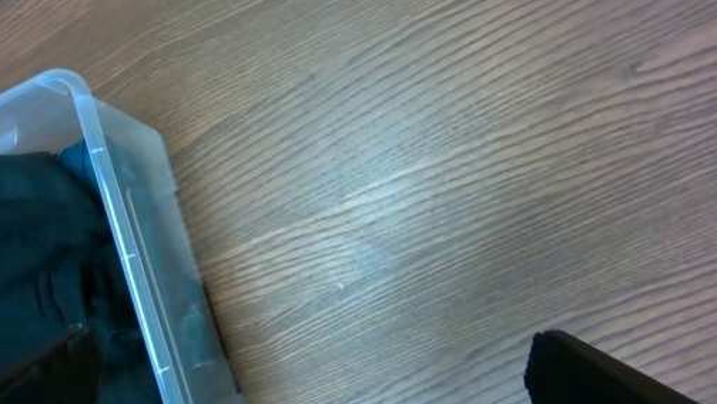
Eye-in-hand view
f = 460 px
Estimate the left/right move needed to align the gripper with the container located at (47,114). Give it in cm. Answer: 22.1 left
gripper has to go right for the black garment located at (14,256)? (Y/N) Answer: N
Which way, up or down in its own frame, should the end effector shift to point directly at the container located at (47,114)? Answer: down
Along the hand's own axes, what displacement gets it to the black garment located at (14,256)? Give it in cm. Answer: 24.4 left / 13.7 down / 24.0 forward
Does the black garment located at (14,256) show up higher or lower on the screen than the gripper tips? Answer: higher
